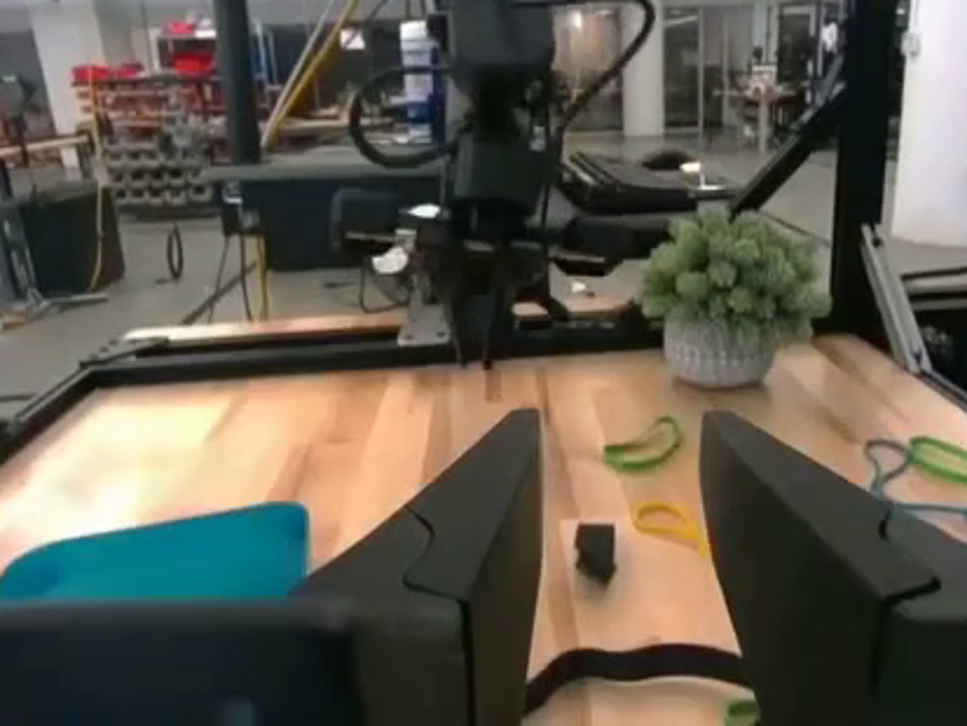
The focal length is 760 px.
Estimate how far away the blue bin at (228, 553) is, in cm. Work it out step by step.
Physical size ≈ 12.0 cm
Edge pixels: (26, 553), (305, 551)
Size in the image = sqrt((305 - 26)^2 + (553 - 551)^2) = 279 px
Depth = focal length * physical size / size in the image = 760 * 12.0 / 279 = 32.7 cm
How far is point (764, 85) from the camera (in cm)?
431.9
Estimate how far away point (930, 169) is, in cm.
334.4
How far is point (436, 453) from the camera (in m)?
0.553
